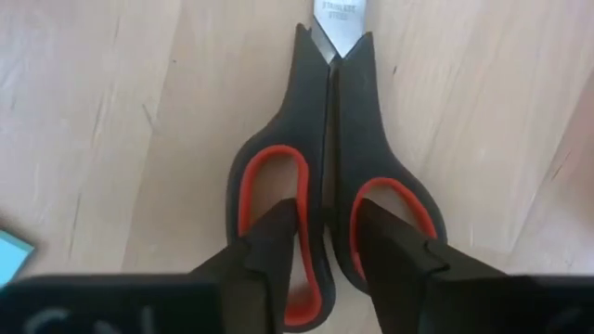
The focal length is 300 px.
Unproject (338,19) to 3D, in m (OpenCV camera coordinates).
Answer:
(0.011, -0.039, 0.078)

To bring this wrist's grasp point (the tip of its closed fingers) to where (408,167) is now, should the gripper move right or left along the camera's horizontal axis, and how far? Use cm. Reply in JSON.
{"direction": "right", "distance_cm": 2.2}

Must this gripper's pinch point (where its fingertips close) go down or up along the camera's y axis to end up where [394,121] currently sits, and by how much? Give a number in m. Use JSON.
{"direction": "up", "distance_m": 0.031}

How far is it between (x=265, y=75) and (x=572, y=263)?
113 mm

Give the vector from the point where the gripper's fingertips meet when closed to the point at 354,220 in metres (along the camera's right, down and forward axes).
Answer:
(0.006, -0.003, -0.022)

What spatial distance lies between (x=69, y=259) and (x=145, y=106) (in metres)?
0.052

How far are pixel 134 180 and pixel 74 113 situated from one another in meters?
0.024

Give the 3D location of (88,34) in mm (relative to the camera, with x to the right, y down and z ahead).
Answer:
(-54, -34, 77)

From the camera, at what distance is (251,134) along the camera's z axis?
84 mm

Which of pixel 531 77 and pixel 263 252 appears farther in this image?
pixel 531 77

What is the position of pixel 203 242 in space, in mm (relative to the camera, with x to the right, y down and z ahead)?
(-28, 23, 89)

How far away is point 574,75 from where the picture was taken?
0.277ft

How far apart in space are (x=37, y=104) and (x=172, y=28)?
0.042m

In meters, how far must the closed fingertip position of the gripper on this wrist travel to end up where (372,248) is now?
0.028

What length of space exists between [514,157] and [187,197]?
0.097 m

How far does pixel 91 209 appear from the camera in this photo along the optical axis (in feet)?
0.281

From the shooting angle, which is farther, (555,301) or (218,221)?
(218,221)

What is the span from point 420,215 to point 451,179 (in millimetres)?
14

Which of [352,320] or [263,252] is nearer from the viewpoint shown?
[263,252]

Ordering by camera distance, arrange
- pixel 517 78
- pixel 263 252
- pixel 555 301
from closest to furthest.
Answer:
pixel 555 301, pixel 263 252, pixel 517 78

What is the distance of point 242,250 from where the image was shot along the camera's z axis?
6.4cm

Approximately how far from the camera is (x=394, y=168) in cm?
8.4

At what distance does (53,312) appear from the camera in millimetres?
34

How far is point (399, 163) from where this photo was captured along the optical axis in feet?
0.277

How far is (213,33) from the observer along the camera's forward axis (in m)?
0.078

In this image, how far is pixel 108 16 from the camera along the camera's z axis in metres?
0.076

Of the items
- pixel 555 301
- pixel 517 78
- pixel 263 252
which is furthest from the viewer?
pixel 517 78
